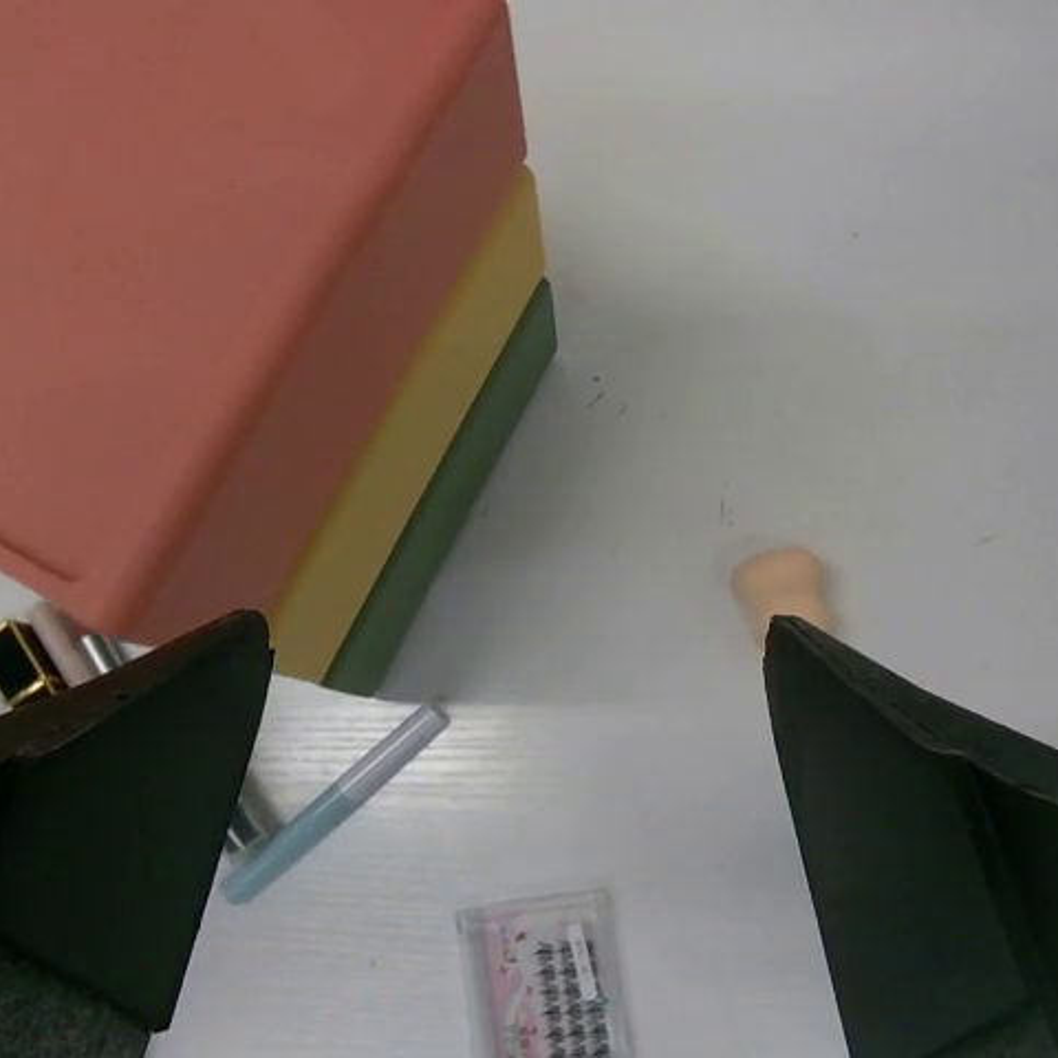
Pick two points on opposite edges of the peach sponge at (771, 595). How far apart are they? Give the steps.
Physical span: about 3.9 cm
Edges: (738, 603), (827, 584)
Span in pixels = sqrt((827 - 738)^2 + (603 - 584)^2) = 91 px
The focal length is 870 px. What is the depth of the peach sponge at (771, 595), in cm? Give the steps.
Distance from the camera = focal length * physical span / span in pixels = 870 * 3.9 / 91 = 37.3 cm
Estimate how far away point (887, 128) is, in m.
0.468
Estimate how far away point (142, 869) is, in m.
0.105
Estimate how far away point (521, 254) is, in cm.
31.7
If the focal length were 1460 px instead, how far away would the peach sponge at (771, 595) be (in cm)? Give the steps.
Distance from the camera = focal length * physical span / span in pixels = 1460 * 3.9 / 91 = 62.6 cm
